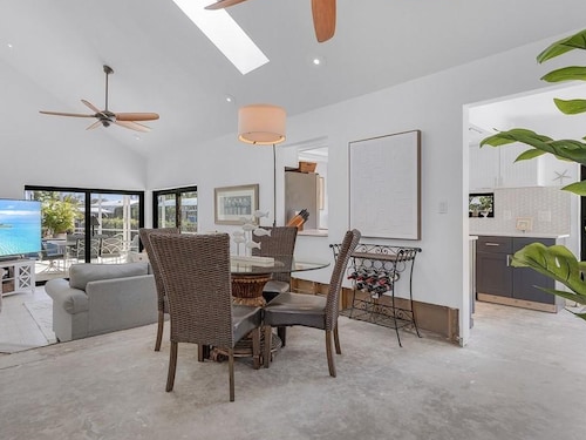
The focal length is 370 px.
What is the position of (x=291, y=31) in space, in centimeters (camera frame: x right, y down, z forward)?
(-2, -180, 351)

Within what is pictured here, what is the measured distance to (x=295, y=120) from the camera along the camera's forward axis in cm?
480

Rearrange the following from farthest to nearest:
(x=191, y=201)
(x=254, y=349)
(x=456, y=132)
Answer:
(x=191, y=201) > (x=456, y=132) > (x=254, y=349)

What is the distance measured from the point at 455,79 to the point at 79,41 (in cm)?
458

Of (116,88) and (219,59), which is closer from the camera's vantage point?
(219,59)

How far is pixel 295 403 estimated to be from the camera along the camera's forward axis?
219 centimetres

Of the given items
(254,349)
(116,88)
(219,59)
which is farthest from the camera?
(116,88)

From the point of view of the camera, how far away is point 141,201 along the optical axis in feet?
26.4

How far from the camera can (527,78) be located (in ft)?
9.59

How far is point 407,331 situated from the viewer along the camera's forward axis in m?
3.63

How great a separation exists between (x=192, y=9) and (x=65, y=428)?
12.8 ft

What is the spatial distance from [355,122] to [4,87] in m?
5.90

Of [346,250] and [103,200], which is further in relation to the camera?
[103,200]

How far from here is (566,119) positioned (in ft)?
16.2

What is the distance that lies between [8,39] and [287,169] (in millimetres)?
4523

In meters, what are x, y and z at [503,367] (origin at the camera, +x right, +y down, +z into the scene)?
(1.58, 1.12, 2.85)

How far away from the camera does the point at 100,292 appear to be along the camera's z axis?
327 cm

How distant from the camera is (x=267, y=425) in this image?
1955mm

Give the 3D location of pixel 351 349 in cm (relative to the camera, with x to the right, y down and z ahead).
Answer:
(48, 109, 311)

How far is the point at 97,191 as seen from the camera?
23.6 feet

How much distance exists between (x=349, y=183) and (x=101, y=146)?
550 cm

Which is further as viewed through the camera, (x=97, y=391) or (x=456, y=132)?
(x=456, y=132)

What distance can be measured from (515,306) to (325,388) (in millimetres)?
3580
